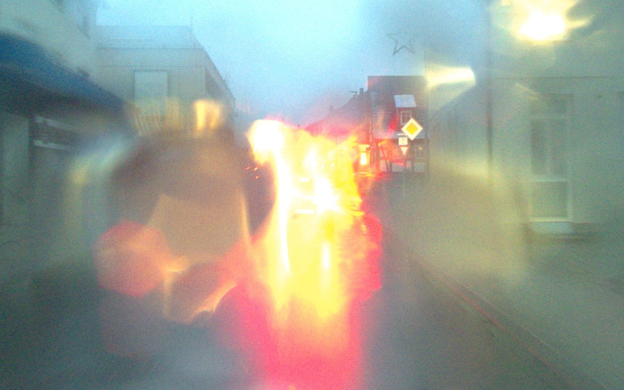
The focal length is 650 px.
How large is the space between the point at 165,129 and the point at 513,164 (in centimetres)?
4368

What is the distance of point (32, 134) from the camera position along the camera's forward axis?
2012cm

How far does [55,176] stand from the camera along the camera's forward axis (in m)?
22.3

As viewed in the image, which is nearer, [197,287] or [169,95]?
[197,287]

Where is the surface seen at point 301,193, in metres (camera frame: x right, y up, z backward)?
(-0.29, 0.04, -17.64)

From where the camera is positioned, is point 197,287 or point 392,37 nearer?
point 197,287

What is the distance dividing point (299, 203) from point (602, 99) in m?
8.03

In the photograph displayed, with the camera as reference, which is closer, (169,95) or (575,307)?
(575,307)

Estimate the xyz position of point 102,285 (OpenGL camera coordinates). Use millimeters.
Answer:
(-5887, -2425, -18586)

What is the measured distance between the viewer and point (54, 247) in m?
14.2

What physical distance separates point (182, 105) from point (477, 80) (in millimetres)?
42902

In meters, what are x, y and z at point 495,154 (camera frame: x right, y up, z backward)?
(3.96, 0.83, -13.77)

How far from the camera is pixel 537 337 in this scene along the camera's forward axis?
5.97 meters

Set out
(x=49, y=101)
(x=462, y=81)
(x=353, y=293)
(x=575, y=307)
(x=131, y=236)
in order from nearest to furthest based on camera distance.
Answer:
(x=575, y=307), (x=353, y=293), (x=462, y=81), (x=131, y=236), (x=49, y=101)

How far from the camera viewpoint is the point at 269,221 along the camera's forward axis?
58.4 ft

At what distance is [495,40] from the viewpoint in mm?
13707

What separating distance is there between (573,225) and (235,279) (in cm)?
812

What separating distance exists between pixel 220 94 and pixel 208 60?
15841 millimetres

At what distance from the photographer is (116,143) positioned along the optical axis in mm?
29779

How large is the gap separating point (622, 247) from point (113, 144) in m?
22.3

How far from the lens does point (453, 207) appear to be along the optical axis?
17.3 meters

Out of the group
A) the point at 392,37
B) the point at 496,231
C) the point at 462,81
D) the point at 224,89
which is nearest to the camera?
the point at 496,231

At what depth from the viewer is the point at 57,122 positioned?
2186 centimetres
